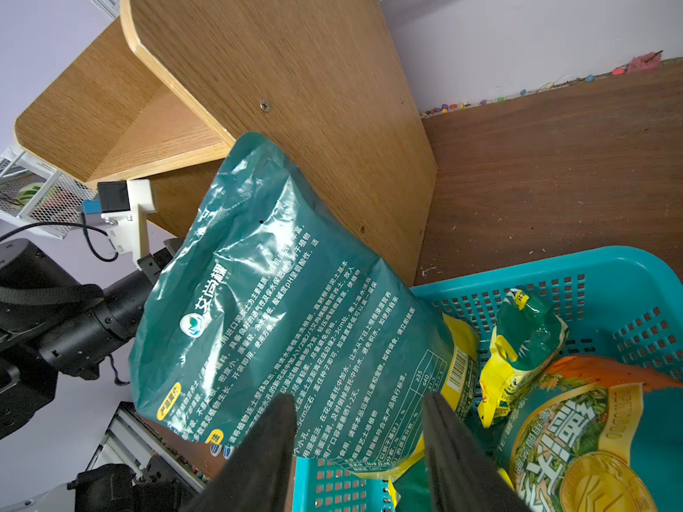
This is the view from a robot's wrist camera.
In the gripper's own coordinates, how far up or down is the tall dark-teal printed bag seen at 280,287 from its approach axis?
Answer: down by 0.022 m
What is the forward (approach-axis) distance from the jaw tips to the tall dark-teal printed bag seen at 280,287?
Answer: 0.103 m
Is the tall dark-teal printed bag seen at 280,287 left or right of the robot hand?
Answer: left
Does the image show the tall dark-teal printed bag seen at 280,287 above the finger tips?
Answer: yes
